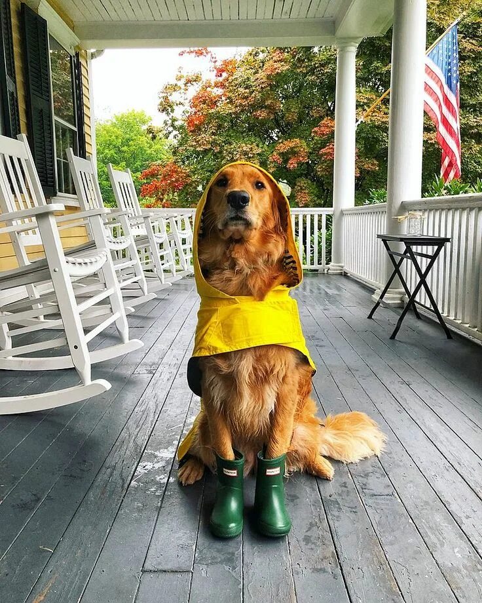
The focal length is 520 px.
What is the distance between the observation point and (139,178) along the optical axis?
47.3 feet

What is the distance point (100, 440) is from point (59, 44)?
5.29m

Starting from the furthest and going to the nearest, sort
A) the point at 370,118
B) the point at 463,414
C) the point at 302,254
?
the point at 370,118, the point at 302,254, the point at 463,414

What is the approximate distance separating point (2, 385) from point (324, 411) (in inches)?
59.4

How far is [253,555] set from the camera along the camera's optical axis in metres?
1.18

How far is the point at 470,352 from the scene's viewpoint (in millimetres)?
2908

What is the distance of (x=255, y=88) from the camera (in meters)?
10.1

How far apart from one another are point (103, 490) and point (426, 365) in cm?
183

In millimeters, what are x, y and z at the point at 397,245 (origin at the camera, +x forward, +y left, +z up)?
(4238, -1283, 460)

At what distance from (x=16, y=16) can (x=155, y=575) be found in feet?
16.6

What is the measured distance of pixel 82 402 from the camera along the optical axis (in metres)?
2.20

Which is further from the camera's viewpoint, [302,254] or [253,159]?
[253,159]

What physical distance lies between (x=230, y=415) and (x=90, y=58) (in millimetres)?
6992

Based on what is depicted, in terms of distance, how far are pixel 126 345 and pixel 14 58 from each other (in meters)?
3.21

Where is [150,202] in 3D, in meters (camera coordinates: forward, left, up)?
(14.10, 2.48, 2.71)

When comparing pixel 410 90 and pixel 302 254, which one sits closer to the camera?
pixel 410 90

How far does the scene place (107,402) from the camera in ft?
7.23

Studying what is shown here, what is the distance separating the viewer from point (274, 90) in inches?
399

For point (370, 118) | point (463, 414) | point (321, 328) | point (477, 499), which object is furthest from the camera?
point (370, 118)

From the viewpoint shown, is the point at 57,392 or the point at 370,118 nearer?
the point at 57,392

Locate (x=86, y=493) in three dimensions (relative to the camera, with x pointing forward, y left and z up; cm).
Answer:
(146, 44, -54)

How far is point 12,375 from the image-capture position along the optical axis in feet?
8.54

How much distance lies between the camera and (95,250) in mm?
2941
